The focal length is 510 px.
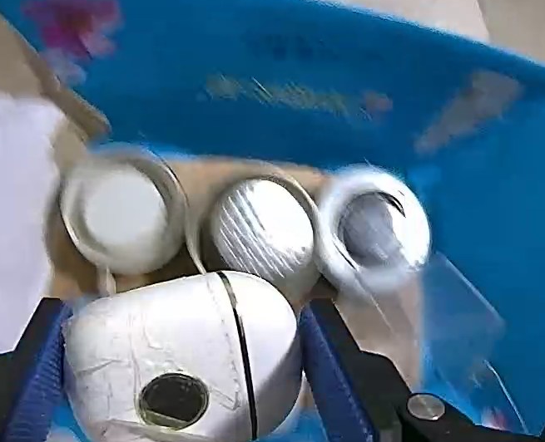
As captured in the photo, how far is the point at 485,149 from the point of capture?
305 millimetres

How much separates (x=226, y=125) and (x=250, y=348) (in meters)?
0.185

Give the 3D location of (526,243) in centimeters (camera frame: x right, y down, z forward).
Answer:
(15.3, 1.6, 28.2)

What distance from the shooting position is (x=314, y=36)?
0.235 meters

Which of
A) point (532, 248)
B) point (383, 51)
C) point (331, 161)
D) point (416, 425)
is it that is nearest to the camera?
point (416, 425)

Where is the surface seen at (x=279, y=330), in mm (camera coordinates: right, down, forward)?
(2, 26, 121)

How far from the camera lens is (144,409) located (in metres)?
0.112

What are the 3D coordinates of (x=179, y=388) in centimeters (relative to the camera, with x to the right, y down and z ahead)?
(-2.1, 4.0, 11.5)

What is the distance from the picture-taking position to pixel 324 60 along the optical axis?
0.249 meters

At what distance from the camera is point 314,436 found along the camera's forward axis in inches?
10.58

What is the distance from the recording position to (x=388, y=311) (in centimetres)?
31.8

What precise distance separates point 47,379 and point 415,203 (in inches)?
9.87

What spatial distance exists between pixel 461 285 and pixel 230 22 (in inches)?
8.35

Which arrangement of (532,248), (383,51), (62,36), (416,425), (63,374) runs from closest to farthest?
1. (416,425)
2. (63,374)
3. (62,36)
4. (383,51)
5. (532,248)

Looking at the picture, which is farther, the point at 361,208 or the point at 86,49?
the point at 361,208

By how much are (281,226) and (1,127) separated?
0.480 ft

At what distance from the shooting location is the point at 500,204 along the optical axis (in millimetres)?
297

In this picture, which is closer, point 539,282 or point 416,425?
point 416,425

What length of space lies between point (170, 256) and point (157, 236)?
1.2 cm

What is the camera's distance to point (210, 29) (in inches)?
8.84

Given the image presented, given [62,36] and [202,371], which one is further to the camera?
[62,36]

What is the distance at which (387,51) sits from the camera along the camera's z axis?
0.246 m

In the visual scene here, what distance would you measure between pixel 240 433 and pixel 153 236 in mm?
152
